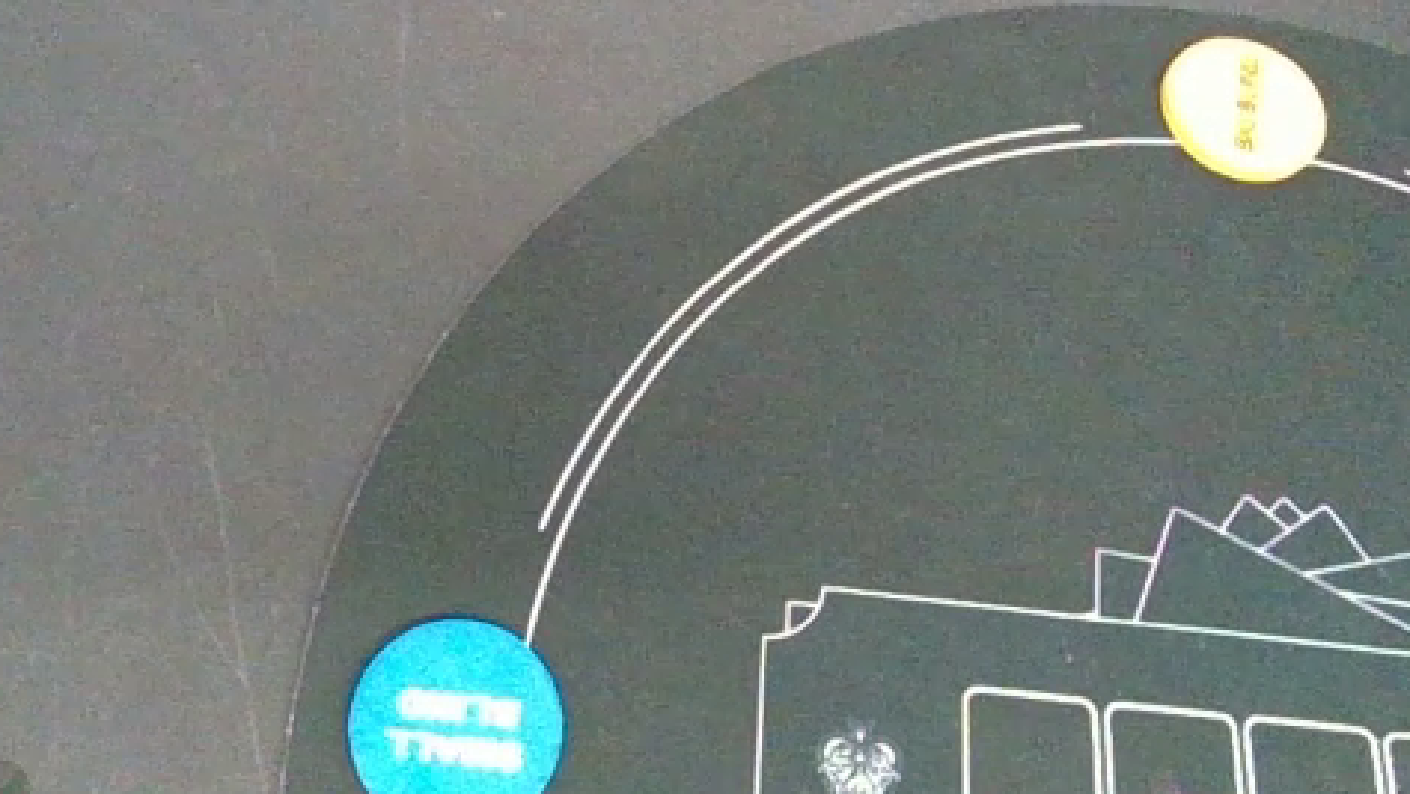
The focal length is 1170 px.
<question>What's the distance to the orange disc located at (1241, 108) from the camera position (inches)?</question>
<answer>Around 13.7 in.</answer>
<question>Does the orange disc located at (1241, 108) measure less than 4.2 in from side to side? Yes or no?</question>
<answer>Yes.</answer>
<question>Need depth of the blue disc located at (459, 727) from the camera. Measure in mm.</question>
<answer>Around 266 mm.</answer>
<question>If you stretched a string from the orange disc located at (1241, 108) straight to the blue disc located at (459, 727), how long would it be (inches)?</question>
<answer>Around 11.5 in.</answer>
